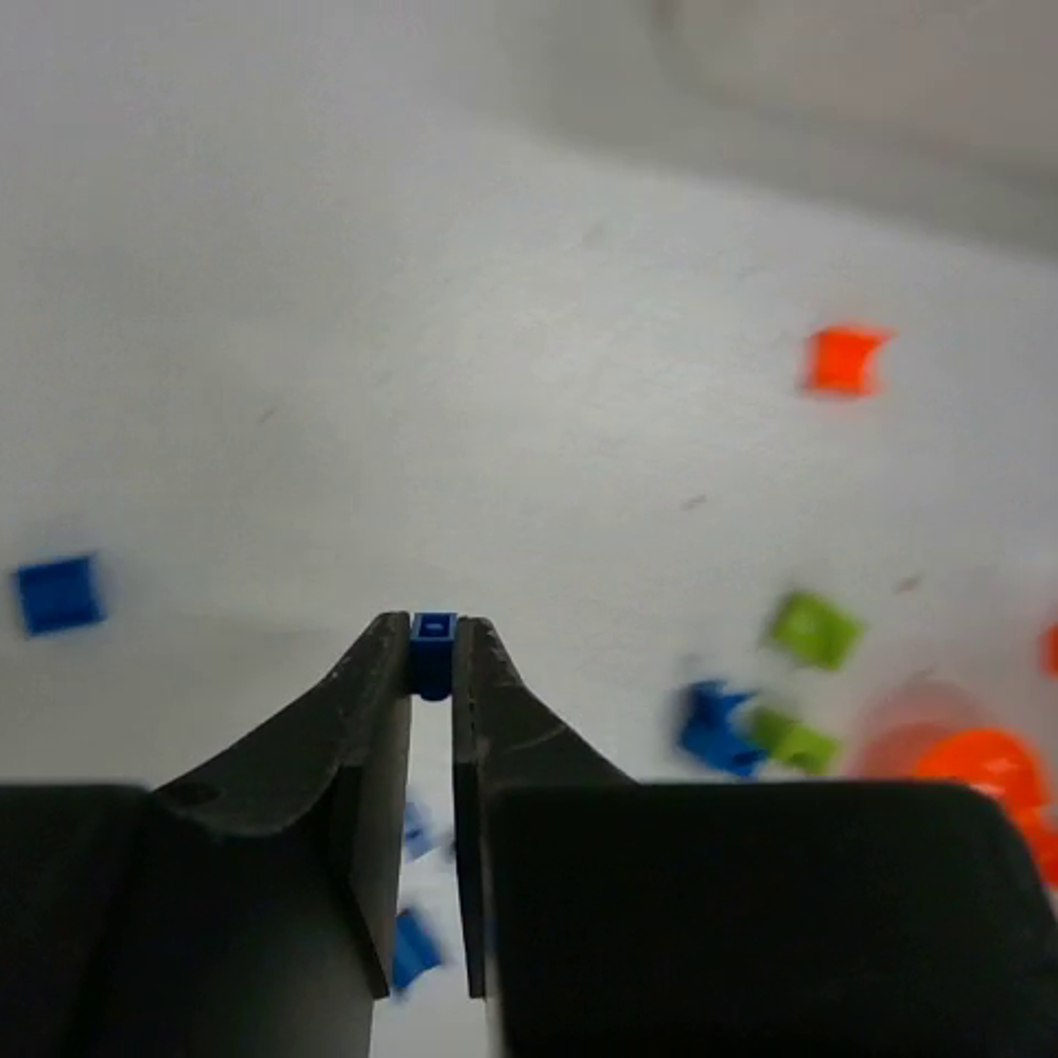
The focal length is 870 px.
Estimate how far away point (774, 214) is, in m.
0.226
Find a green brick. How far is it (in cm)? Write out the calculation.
Pixel: (812, 629)
Opposite edges: (780, 610), (850, 652)
Span in pixels = √((850 - 780)² + (652 - 610)²) = 82 px
Actual span ≈ 2.2 cm
Depth = focal length × actual span / span in pixels = 870 × 2.2 / 82 = 23.3 cm
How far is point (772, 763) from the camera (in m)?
0.226
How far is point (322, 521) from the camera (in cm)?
20.7
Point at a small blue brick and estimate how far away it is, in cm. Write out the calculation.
Pixel: (58, 594)
Opposite edges: (21, 603), (92, 589)
Span in pixels = √((92 - 21)² + (603 - 589)²) = 72 px
Actual span ≈ 1.5 cm
Depth = focal length × actual span / span in pixels = 870 × 1.5 / 72 = 18.1 cm
